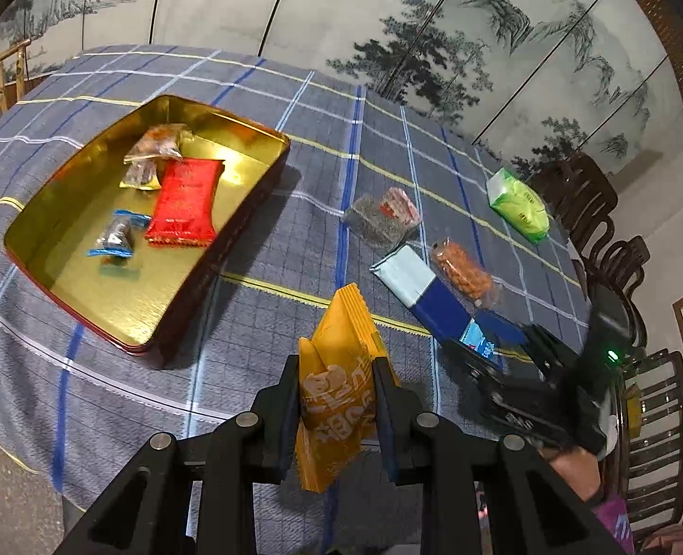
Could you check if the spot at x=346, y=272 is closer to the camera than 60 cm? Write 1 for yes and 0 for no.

1

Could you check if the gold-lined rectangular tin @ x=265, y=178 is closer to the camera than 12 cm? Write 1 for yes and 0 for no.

0

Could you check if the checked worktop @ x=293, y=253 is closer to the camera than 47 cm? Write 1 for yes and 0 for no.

1

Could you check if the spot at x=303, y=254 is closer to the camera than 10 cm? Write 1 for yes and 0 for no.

0

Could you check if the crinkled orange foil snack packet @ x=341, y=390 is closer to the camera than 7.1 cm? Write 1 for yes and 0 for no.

0

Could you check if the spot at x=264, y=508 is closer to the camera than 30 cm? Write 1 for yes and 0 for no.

1

